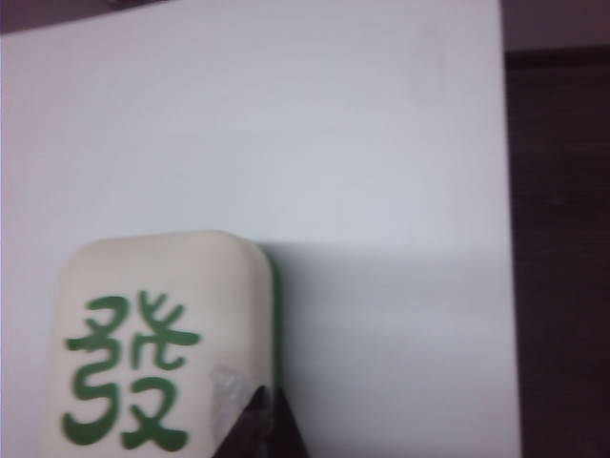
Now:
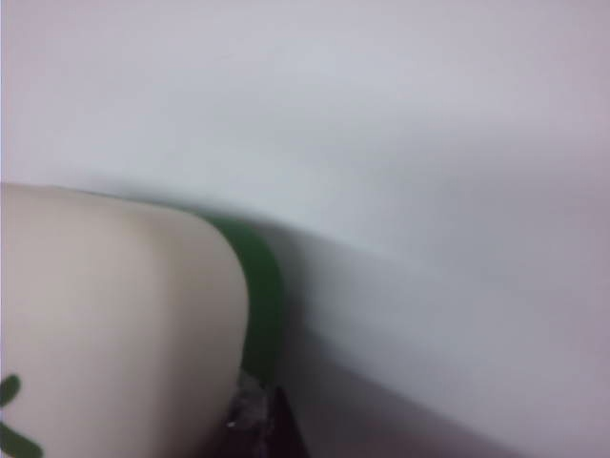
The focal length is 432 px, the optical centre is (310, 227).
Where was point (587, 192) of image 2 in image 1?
[25, 218]
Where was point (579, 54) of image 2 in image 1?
[16, 168]
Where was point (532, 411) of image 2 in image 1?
[18, 312]
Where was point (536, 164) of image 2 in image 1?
[8, 212]
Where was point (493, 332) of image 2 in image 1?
[2, 285]
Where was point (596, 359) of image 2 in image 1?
[35, 281]
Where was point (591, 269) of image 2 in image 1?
[29, 246]
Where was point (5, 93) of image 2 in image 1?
out of view
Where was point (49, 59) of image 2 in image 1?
out of view
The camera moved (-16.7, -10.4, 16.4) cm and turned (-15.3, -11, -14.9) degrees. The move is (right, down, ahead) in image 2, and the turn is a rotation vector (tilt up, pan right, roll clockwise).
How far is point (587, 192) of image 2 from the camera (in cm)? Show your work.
Same point in image 1: (25, 218)
Lens distortion: small
Without the rotation = (25, 218) rotated by (15.3, 11, 14.9) degrees = (144, 46)
Disparity in x = 144 - 587 = -443 px
Pixels from centre = 144 - 310 = -166 px
Depth = (focal length * move right - pixels from centre * move ahead) / disparity = (432 * (-16.7) - (-166) * 16.4) / (-443) = (-7214.4 - (-2722.4)) / (-443) = -4492 / (-443) = 10.1 cm
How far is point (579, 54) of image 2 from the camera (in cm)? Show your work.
Same point in image 1: (16, 168)
Lens distortion: small
Without the rotation = (16, 168) rotated by (15.3, 11, 14.9) degrees = (142, -8)
Disparity in x = 142 - 579 = -437 px
Pixels from centre = 142 - 310 = -168 px
Depth = (focal length * move right - pixels from centre * move ahead) / disparity = (432 * (-16.7) - (-168) * 16.4) / (-437) = (-7214.4 - (-2755.2)) / (-437) = -4459.2 / (-437) = 10.2 cm
